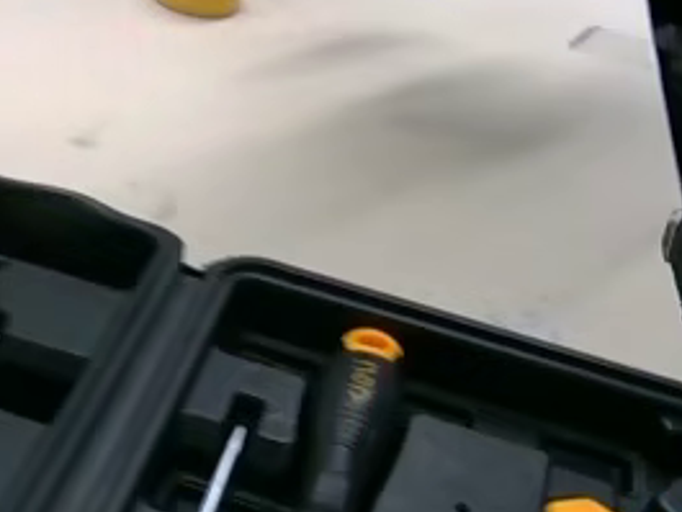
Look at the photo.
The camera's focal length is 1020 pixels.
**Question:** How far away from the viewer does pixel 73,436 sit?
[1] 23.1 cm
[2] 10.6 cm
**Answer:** 1

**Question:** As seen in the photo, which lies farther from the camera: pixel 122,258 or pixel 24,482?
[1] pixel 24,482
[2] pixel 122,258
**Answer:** 2

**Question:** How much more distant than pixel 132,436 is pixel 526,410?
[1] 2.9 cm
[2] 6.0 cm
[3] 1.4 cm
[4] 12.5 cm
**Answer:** 2

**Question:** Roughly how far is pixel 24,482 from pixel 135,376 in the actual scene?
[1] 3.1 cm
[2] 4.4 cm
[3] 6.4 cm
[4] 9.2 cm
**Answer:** 2

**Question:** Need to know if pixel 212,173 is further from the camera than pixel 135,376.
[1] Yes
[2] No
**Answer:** 1

